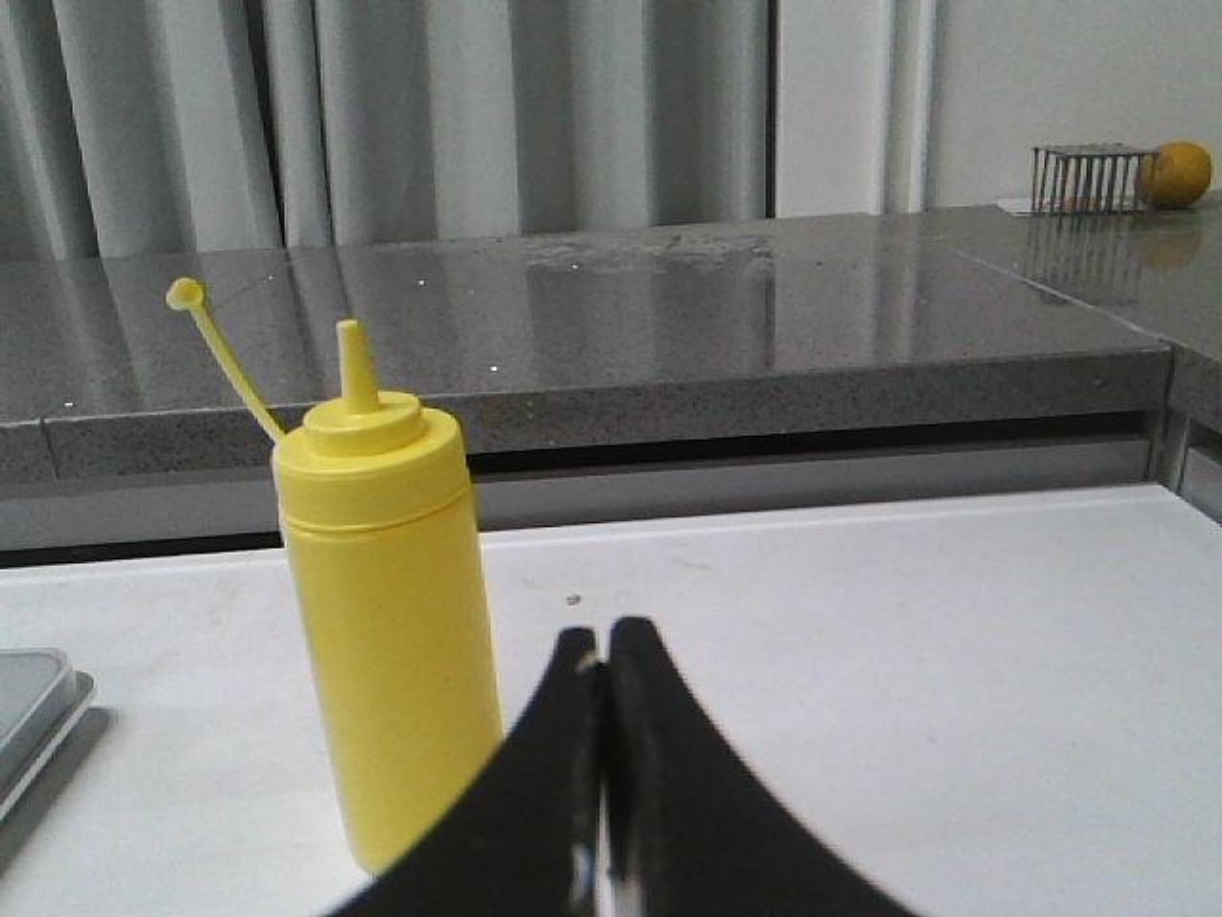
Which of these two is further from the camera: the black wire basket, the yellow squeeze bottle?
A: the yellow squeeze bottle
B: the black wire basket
B

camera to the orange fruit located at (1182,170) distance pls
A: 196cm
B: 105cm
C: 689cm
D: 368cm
B

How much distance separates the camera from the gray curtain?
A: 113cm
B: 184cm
A

